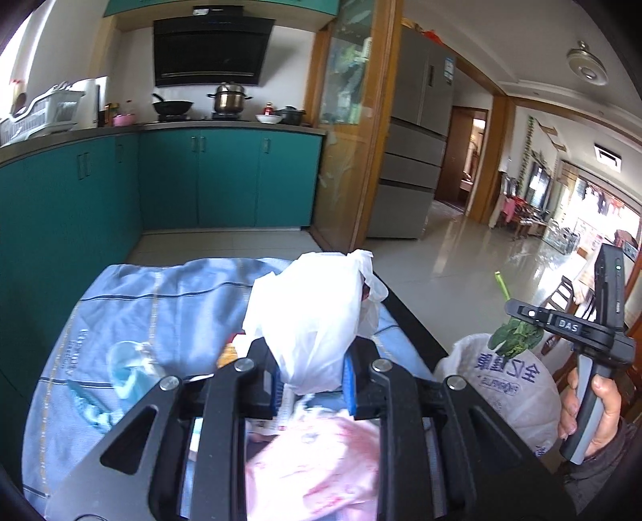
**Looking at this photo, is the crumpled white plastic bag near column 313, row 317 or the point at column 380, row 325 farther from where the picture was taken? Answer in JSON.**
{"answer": "point at column 380, row 325"}

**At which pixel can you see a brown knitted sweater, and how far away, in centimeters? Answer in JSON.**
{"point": null, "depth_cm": null}

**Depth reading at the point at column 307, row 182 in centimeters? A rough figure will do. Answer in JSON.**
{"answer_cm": 175}

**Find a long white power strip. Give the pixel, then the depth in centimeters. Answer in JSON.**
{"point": null, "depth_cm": null}

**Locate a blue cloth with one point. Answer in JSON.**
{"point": [161, 305]}

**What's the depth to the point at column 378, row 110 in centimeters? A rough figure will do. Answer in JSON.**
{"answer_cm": 103}

